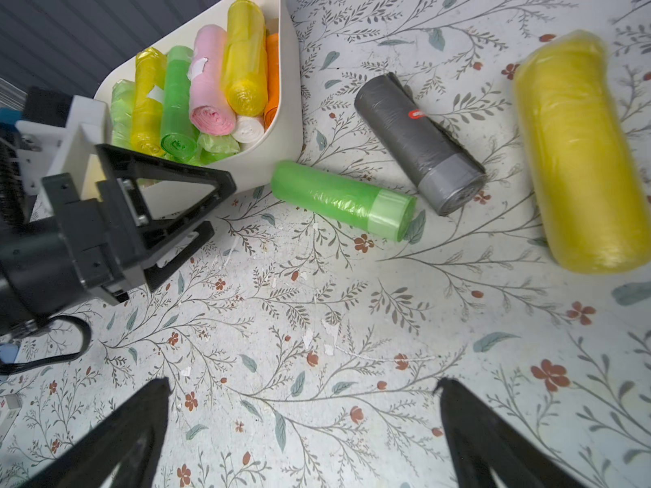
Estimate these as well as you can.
Looking at this frame, how far are the fingertips from the grey roll at column 444, row 171 (centimeters)?
Roughly 20.1 centimeters
Tell me the distance from the viewpoint to the larger yellow roll at column 599, row 226. Answer in centimeters.
Roughly 17.3 centimeters
Is the larger yellow roll at column 599, row 226 left or right of the robot hand?
Right
camera view, up or down, to get the fingers pointed at the larger yellow roll at column 599, row 226
Up
